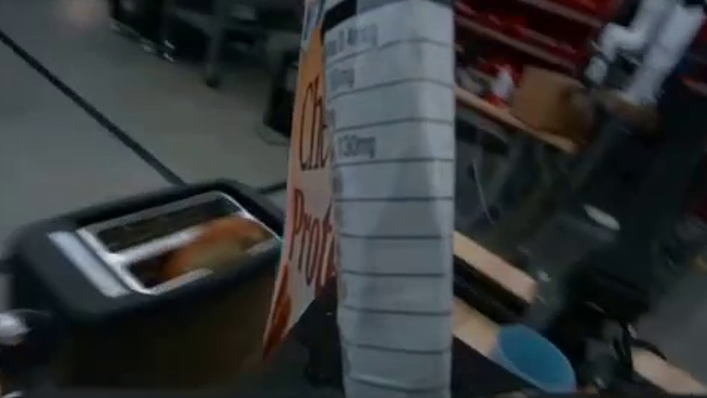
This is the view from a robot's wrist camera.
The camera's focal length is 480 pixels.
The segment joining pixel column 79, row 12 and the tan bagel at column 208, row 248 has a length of 4.5 m.
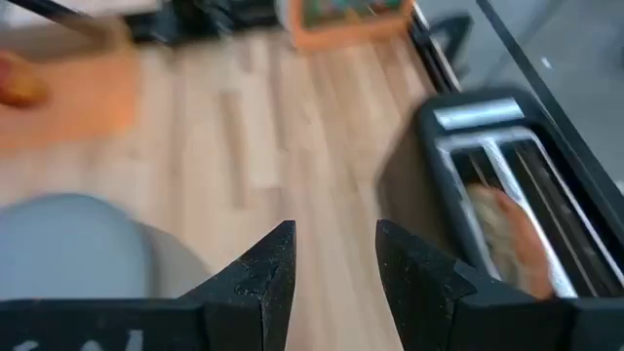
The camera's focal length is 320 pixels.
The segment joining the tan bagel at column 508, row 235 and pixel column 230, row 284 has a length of 0.2 m.
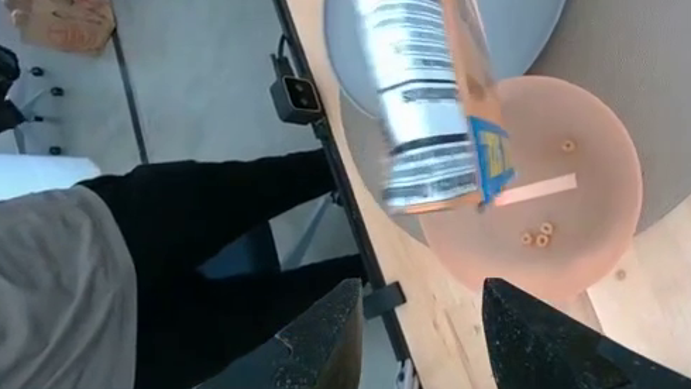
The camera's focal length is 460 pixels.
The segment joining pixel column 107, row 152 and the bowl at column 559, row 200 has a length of 2.9 m.
